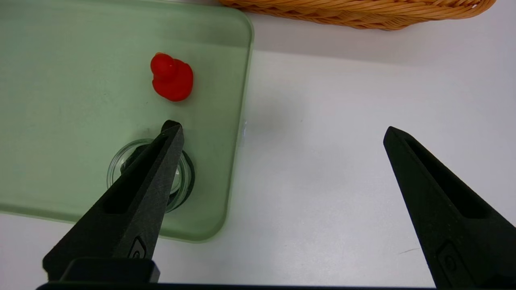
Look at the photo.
Determine whether the duck is narrower than 4 in. Yes or no?
yes
Estimate the camera's range to the duck. Reply in plain English.
It's roughly 10.9 in from the lens.
Tell me the distance from the camera to the cup. Reply in plain English.
Its depth is about 10.0 in.
